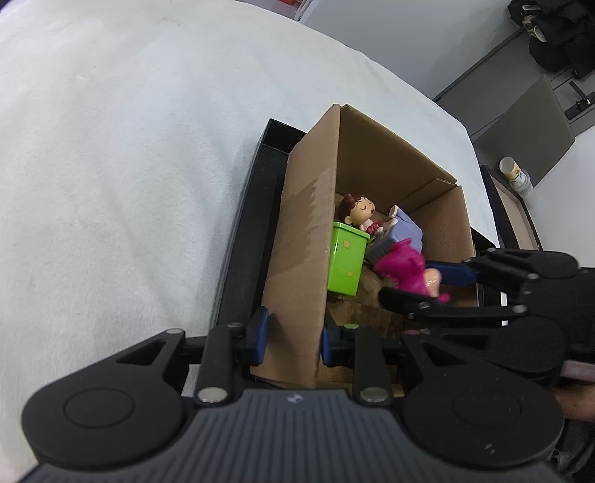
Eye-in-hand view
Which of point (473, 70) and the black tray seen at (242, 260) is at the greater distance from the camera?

Point (473, 70).

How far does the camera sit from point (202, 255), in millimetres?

~216 mm.

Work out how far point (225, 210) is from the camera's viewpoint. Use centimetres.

~23.9 cm.

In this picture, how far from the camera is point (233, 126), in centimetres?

~27.6 cm.

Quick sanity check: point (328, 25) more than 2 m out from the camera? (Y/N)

N.

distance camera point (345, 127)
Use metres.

~0.214 m.

